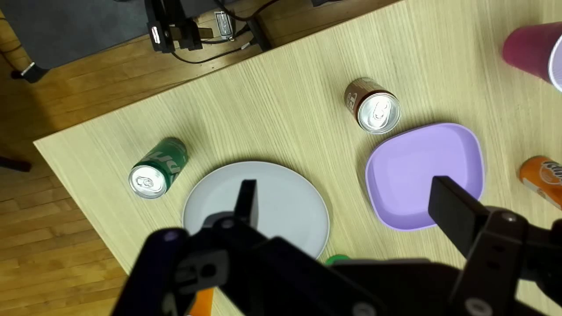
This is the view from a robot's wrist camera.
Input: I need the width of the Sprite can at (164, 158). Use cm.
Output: 5.8
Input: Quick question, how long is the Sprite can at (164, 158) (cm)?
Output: 11.2
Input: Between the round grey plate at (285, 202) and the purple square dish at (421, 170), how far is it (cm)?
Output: 23.9
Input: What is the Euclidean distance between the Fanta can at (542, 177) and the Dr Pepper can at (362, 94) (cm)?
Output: 32.8
